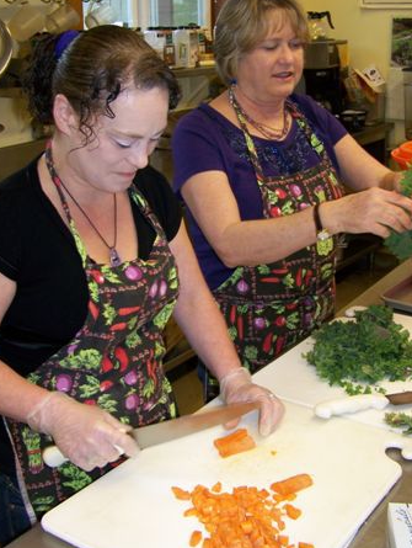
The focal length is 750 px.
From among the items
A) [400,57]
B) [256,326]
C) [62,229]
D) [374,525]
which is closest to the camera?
[374,525]

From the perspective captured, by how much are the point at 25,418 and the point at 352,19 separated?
11.9ft

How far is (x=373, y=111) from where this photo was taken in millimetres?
4156

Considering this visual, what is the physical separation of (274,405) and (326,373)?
0.63ft

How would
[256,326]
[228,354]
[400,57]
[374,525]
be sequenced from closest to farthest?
1. [374,525]
2. [228,354]
3. [256,326]
4. [400,57]

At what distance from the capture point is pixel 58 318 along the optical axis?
1230 millimetres

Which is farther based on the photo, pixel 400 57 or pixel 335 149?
pixel 400 57

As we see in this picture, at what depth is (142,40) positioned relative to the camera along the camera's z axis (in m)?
1.21

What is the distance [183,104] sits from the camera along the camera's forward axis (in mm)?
3468

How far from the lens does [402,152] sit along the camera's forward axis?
1.69 m

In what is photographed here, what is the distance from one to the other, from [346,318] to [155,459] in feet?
2.15

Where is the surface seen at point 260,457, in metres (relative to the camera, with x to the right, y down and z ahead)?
(0.09, 0.29, 1.18)

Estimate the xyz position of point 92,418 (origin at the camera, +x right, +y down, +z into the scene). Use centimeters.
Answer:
(-17, 21, 111)

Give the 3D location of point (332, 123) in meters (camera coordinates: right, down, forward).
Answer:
(0.33, -0.40, 1.95)

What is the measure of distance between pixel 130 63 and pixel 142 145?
0.42ft

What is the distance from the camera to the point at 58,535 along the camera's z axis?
1.03 meters

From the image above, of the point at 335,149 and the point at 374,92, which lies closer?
the point at 335,149

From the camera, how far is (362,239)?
4504 mm

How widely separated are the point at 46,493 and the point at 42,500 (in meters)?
0.01

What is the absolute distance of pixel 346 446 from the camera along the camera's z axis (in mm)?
1199

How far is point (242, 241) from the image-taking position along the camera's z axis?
5.14ft

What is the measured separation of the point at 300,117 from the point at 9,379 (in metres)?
1.07

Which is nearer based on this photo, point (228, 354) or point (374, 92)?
point (228, 354)
